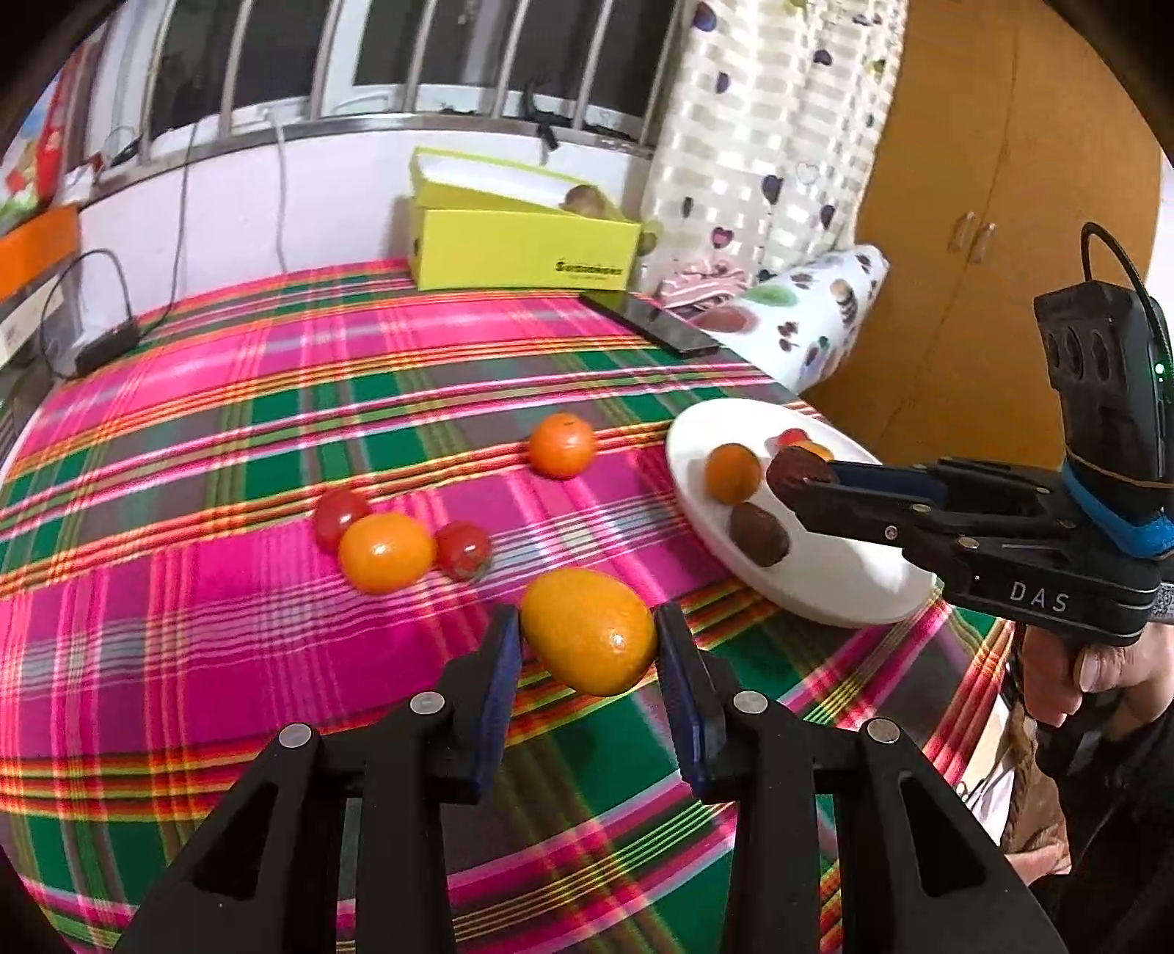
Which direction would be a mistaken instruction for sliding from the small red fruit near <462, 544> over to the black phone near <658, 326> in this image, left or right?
left

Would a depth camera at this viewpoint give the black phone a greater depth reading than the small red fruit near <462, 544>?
yes

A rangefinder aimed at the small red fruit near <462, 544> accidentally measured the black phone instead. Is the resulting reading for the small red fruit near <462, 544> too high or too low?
too high

